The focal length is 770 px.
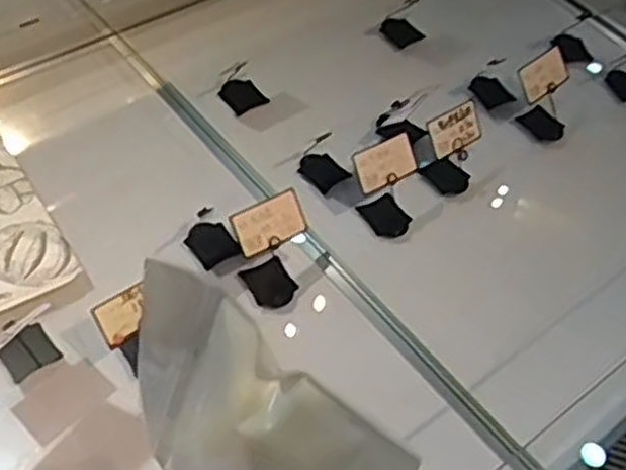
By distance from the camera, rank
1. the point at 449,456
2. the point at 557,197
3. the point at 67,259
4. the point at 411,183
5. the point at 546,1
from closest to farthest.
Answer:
the point at 449,456 < the point at 67,259 < the point at 411,183 < the point at 557,197 < the point at 546,1

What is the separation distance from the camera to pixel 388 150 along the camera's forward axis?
911 millimetres

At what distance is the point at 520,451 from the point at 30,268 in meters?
0.570

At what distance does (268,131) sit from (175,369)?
0.742 m

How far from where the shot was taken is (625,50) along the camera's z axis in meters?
1.185

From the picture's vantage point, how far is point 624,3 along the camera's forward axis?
4.158 feet

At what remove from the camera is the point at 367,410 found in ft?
2.755

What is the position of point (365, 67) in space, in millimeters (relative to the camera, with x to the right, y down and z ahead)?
(84, -264, 1226)

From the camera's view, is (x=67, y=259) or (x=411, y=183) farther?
(x=411, y=183)

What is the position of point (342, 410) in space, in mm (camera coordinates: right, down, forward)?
(10, 62, 272)

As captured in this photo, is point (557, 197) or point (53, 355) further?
point (557, 197)

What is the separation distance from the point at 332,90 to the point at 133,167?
35.8 centimetres

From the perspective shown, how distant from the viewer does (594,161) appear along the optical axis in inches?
44.34

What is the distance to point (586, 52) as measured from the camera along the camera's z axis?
121.9 centimetres

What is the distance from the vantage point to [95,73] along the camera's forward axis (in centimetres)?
111.9

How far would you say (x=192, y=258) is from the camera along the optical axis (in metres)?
0.926

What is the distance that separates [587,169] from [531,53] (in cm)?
21.3

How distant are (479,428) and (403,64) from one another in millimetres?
595

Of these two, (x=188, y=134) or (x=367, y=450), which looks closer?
(x=367, y=450)

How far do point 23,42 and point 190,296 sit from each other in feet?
3.405

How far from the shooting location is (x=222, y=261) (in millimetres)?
934

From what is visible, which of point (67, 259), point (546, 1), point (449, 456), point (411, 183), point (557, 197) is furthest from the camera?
point (546, 1)

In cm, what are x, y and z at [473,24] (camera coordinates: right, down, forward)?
(26.1, -34.0, 125.4)
